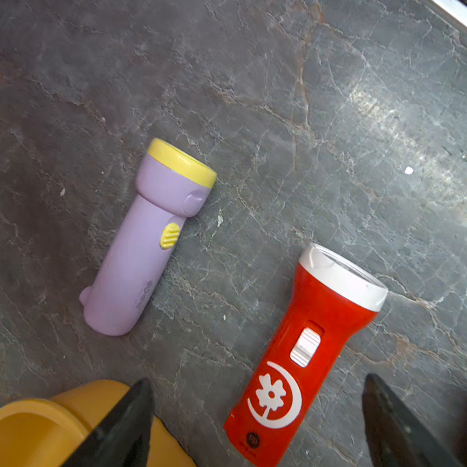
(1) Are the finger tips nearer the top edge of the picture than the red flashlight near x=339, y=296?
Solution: no
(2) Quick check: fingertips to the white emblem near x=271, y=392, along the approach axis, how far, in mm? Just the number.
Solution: 43
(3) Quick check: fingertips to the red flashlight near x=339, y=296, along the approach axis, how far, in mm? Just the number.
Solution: 50
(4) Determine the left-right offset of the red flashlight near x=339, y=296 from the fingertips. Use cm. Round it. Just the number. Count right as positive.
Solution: 4
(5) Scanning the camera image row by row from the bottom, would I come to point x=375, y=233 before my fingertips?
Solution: no
